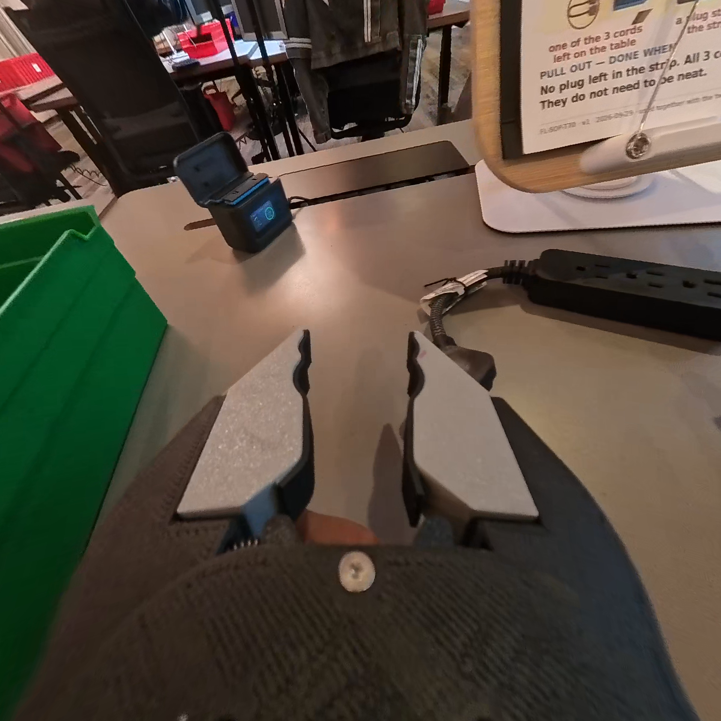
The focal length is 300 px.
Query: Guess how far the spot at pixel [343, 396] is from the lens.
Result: ~20.7 centimetres
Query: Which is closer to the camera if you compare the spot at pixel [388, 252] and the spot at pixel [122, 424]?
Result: the spot at pixel [122, 424]
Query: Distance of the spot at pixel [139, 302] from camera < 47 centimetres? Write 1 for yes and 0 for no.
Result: 1
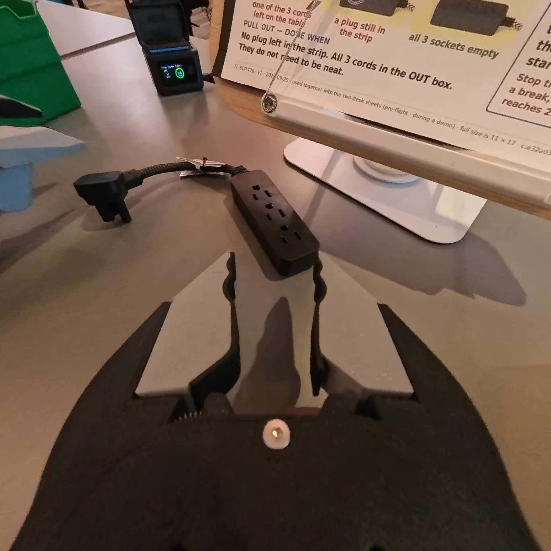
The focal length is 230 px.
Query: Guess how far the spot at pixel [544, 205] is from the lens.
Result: ~13.6 centimetres
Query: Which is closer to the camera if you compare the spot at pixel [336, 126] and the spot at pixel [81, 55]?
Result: the spot at pixel [336, 126]
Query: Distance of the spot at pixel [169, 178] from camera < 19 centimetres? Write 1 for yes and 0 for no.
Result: 0
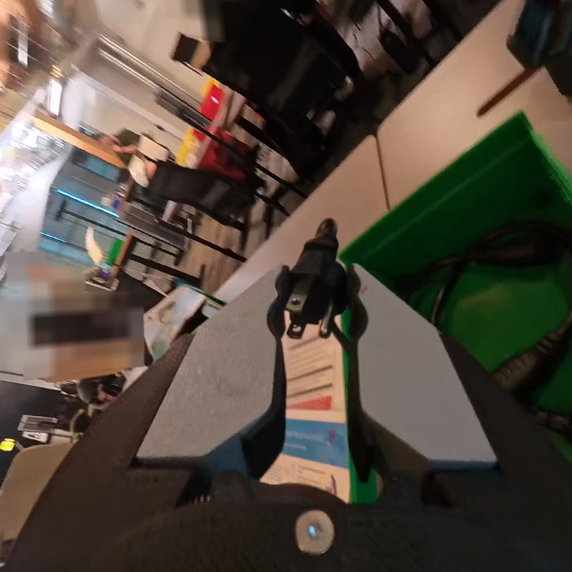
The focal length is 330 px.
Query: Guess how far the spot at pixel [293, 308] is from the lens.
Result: ~12.1 centimetres
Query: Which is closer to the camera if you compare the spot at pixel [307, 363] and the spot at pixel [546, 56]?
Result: the spot at pixel [546, 56]
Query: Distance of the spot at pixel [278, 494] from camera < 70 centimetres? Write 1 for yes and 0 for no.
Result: 1
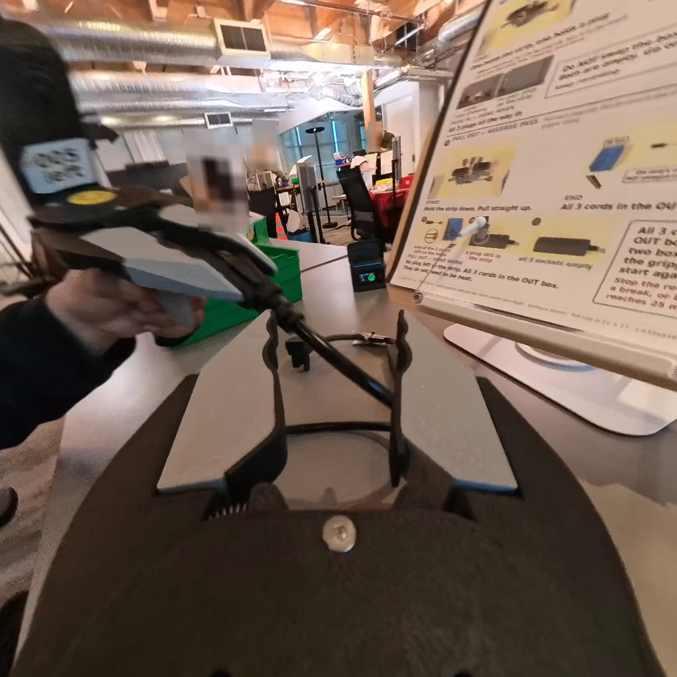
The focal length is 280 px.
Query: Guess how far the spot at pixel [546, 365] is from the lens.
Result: ~30.9 centimetres
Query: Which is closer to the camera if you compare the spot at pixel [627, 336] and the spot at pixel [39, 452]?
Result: the spot at pixel [627, 336]
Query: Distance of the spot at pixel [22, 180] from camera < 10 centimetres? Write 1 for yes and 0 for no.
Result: 0
